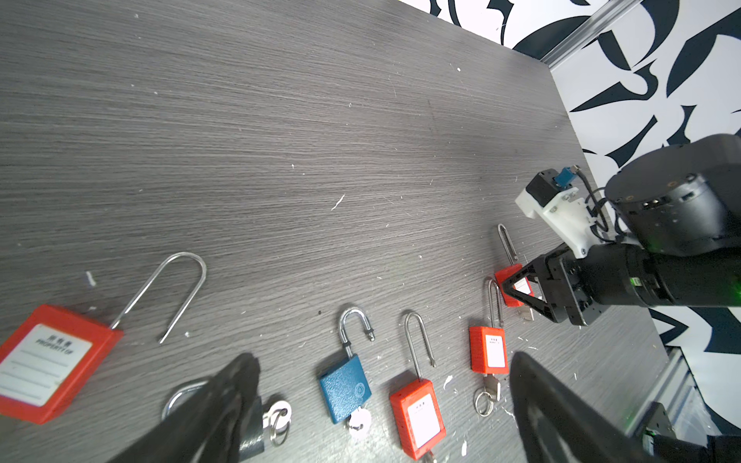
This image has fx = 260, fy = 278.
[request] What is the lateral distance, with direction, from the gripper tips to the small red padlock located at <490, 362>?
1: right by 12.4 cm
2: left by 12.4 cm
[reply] 1: right by 12.4 cm
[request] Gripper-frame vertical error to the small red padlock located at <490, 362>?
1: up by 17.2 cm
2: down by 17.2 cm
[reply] 2: down by 17.2 cm
